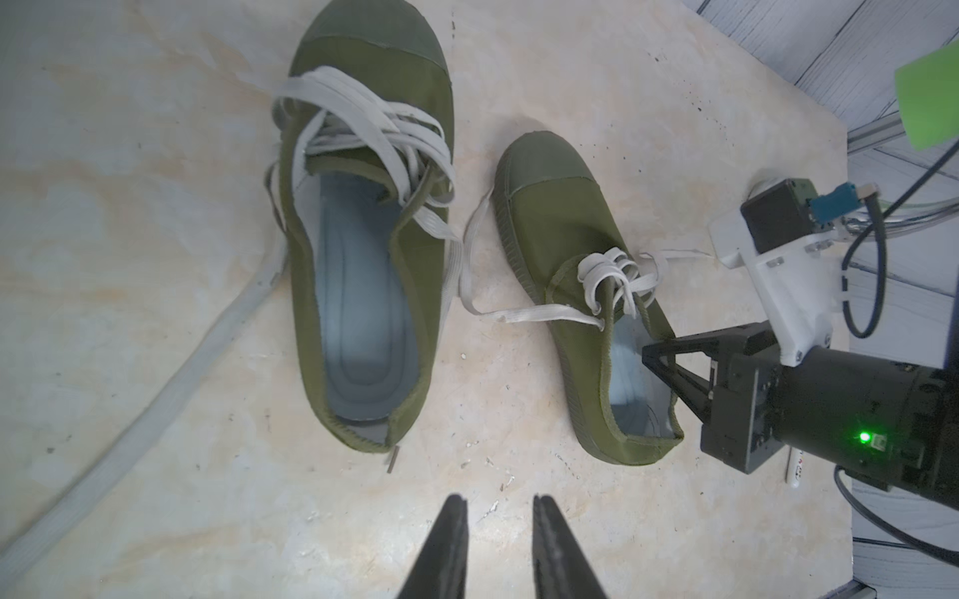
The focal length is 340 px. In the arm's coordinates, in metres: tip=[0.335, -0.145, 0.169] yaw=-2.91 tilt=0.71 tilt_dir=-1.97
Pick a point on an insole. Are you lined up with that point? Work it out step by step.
Insole: at (628, 385)
Going straight down, the gripper lands at: (409, 432)
Offset right in the picture ~ 0.172 m
Offset up in the picture ~ 0.014 m
Picture right, in the arm's axes = (cos(yaw), sin(yaw)) = (cos(-2.91), sin(-2.91)) = (-0.973, -0.230)
Picture up, in the arm's axes = (-sin(yaw), cos(yaw)) = (0.230, -0.973)
Move = offset right * picture right + offset up * picture up = 0.172 * (-0.973, -0.230) + 0.014 * (0.230, -0.973) = (-0.164, -0.053) m
Target = tip + move = (0.335, -0.145) + (-0.164, -0.053) = (0.171, -0.198) m
Distance to move = sqrt((-0.164)**2 + (-0.053)**2) = 0.172 m
Lined up (within 0.02 m)? 0.172 >= 0.02, so no
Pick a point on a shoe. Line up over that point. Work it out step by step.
Shoe: at (560, 228)
Going straight down, the gripper lands at: (409, 432)
Offset right in the picture ~ 0.115 m
Offset up in the picture ~ 0.125 m
Picture right, in the arm's axes = (cos(yaw), sin(yaw)) = (cos(-2.91), sin(-2.91)) = (-0.973, -0.230)
Picture up, in the arm's axes = (-sin(yaw), cos(yaw)) = (0.230, -0.973)
Move = offset right * picture right + offset up * picture up = 0.115 * (-0.973, -0.230) + 0.125 * (0.230, -0.973) = (-0.083, -0.148) m
Target = tip + move = (0.335, -0.145) + (-0.083, -0.148) = (0.252, -0.293) m
Distance to move = sqrt((-0.083)**2 + (-0.148)**2) = 0.170 m
Lined up to begin with (within 0.02 m)? 0.170 >= 0.02, so no
